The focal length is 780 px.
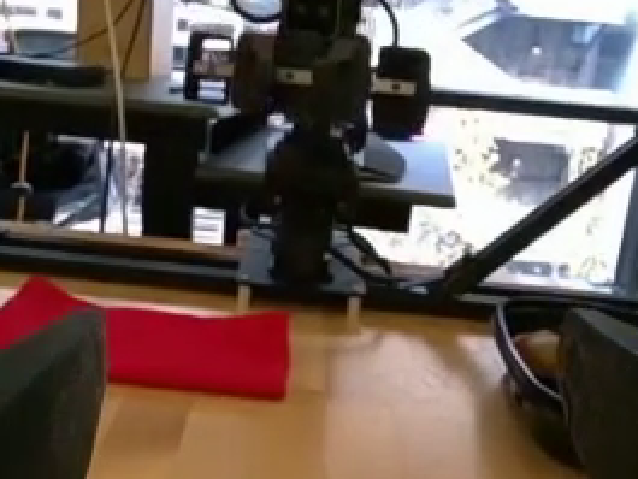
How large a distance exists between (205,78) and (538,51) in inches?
121.08

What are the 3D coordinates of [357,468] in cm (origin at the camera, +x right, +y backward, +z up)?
(2.3, -50.2, -14.5)

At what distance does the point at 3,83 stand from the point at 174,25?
352 millimetres

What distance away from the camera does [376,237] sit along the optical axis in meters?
1.06

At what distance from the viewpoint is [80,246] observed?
82.5 cm

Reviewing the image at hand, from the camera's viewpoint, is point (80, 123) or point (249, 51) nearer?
point (249, 51)

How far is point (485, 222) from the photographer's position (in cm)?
360.9

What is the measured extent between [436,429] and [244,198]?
0.56m

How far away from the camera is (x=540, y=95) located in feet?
11.36

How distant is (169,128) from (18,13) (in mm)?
2430

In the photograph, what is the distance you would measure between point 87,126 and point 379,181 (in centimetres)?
41.1

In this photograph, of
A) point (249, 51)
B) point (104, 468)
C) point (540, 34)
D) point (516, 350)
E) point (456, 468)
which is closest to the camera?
point (104, 468)

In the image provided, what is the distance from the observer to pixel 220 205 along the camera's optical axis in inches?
42.43

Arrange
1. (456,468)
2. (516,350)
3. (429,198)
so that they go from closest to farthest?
(456,468) < (516,350) < (429,198)

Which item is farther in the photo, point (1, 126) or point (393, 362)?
point (1, 126)

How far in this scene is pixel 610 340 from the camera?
0.310 feet

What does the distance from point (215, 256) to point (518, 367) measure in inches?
14.54

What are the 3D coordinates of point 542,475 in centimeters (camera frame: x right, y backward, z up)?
(14.4, -52.1, -15.3)

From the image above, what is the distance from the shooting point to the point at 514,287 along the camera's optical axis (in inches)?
32.77

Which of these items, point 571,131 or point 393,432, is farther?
point 571,131

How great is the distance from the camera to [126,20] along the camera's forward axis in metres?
1.23

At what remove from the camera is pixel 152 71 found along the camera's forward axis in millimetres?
1331

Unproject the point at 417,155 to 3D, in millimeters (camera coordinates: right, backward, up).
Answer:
(163, -1316, 142)
